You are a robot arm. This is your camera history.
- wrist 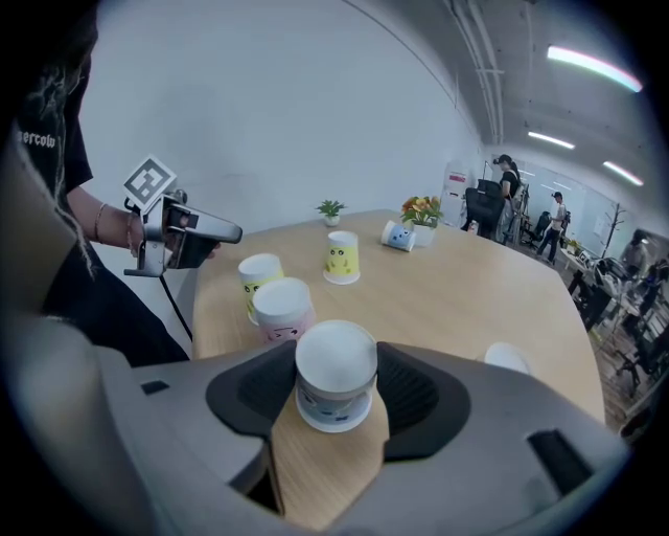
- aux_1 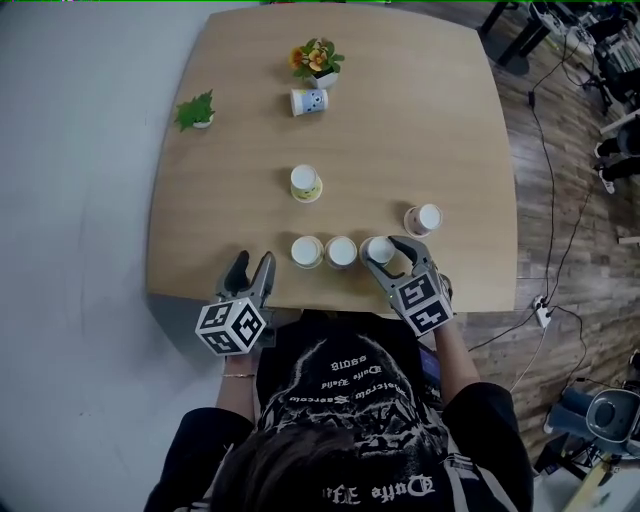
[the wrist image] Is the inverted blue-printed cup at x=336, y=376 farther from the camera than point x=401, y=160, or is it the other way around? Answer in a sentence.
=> In terms of distance to the camera, between the inverted blue-printed cup at x=336, y=376 and point x=401, y=160 the larger belongs to point x=401, y=160.
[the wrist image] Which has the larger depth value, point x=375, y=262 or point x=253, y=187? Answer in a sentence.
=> For point x=375, y=262 versus point x=253, y=187, the deeper object is point x=253, y=187.
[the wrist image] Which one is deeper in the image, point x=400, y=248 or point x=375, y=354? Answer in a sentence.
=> Comparing point x=375, y=354 with point x=400, y=248, the object at greater depth is point x=400, y=248.
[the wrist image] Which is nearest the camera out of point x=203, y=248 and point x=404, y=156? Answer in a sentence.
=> Between point x=203, y=248 and point x=404, y=156, the one closer to the camera is point x=203, y=248.
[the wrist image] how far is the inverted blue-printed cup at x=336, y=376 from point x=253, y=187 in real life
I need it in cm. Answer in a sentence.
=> distance from point x=253, y=187 to the inverted blue-printed cup at x=336, y=376 is roughly 65.9 cm
